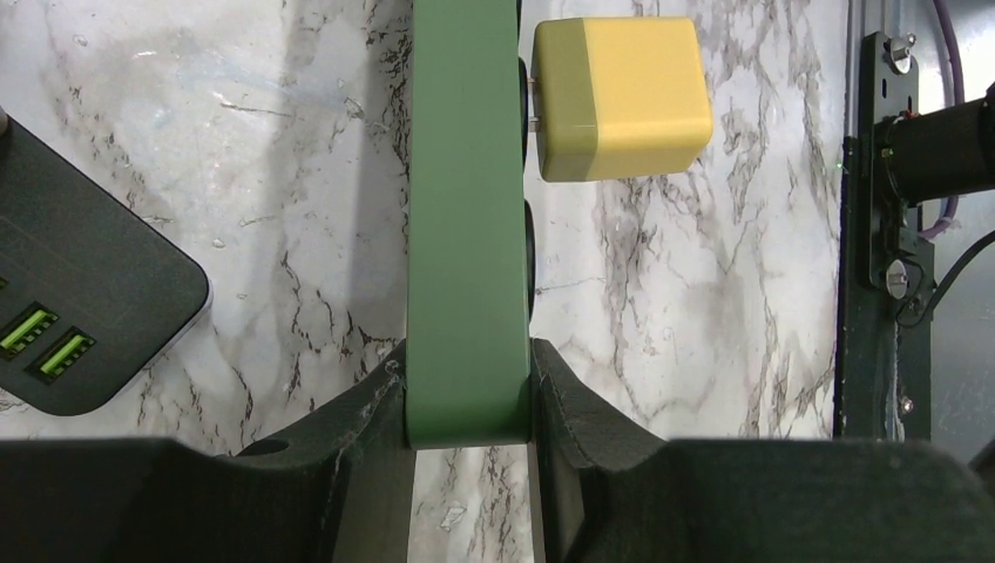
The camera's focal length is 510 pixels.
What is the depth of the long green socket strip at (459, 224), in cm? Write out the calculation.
True span ≈ 2.7 cm
Opposite edges: (410, 224), (523, 224)
Span in the image = 523 − 410 = 113 px
Distance = focal length × true span ÷ span in the image = 510 × 2.7 ÷ 113 = 12.2 cm
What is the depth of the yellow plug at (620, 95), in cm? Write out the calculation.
True span ≈ 4.7 cm
Opposite edges: (534, 103), (706, 89)
Span in the image = √((706 − 534)² + (103 − 89)²) = 173 px
Distance = focal length × true span ÷ span in the image = 510 × 4.7 ÷ 173 = 13.9 cm
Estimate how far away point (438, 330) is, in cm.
11.6
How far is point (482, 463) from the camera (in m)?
0.21
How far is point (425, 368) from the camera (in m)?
0.11
